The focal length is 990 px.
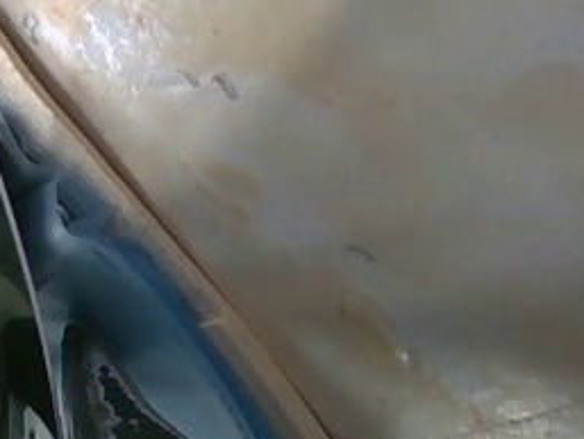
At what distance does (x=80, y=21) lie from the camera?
108mm

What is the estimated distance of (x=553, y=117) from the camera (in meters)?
0.08

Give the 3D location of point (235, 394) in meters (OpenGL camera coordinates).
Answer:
(-0.008, -0.023, -0.132)

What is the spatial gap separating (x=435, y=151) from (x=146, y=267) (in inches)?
1.90

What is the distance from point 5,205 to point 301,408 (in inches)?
1.85

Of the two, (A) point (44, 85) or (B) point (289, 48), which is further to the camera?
(A) point (44, 85)

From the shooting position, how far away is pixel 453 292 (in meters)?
0.10

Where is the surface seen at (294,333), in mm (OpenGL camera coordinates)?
(0, -14, -122)

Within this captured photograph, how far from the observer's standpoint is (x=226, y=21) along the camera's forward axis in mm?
96

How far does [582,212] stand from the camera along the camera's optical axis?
88 mm

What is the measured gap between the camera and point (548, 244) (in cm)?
9.2

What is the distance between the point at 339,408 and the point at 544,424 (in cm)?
2.7

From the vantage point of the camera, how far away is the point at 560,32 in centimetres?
7.9

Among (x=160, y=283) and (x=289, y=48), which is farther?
(x=160, y=283)

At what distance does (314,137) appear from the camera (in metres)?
0.10

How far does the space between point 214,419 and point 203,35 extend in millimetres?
57

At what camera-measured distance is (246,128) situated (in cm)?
10.5

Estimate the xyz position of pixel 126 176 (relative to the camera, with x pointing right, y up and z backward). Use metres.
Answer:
(-0.021, 0.005, -0.122)
